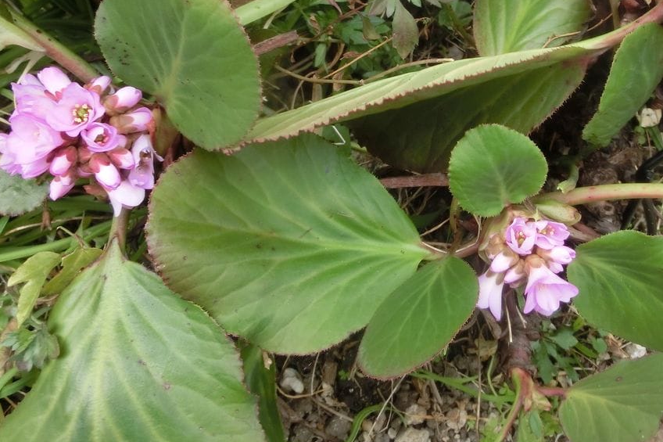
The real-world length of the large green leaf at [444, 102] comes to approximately 0.213 m.
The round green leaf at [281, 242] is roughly 0.111 m across.
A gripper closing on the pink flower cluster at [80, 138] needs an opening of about 0.072 m.
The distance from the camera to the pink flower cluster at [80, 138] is 0.488 m.
